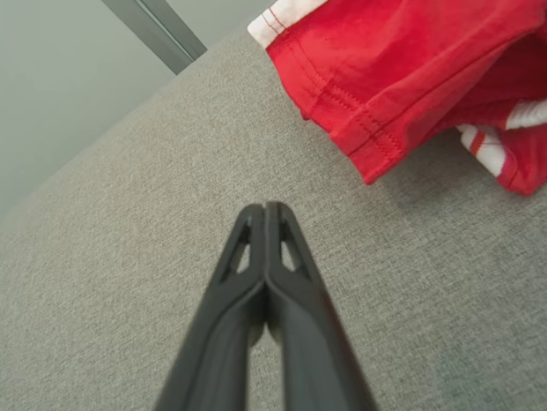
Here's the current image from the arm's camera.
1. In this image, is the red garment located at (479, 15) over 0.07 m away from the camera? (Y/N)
Y
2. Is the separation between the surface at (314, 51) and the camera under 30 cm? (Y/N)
Y
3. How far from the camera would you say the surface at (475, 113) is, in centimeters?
15.9 cm from the camera.
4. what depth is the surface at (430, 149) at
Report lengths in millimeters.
196 mm from the camera.
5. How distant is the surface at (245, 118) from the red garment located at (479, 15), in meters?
Roughly 0.168 m in a straight line.
